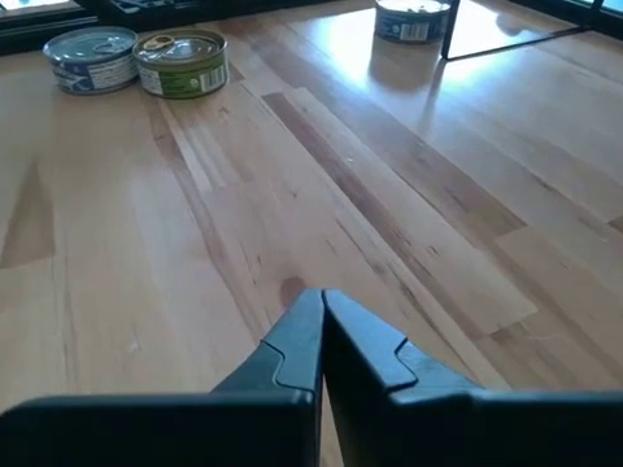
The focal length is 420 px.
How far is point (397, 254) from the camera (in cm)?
24.2
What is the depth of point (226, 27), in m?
0.516
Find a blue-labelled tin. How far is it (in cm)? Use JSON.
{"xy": [88, 53], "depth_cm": 38.4}
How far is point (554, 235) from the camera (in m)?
0.250
